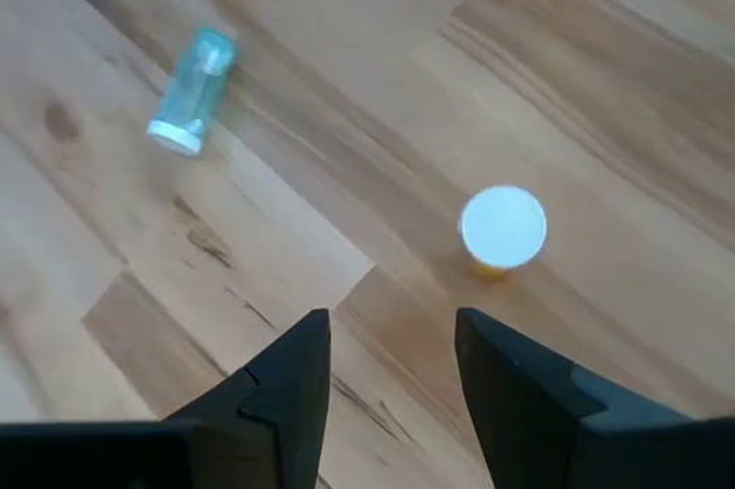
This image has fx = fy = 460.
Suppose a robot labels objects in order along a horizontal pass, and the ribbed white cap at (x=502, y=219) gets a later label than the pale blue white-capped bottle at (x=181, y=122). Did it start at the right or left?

left

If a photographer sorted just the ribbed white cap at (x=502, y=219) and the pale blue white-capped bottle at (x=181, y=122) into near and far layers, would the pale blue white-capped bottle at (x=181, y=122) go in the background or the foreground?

the background

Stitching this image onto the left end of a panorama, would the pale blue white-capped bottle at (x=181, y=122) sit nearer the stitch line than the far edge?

no

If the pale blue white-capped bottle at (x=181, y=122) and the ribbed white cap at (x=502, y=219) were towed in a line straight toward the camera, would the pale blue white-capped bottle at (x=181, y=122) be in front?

no

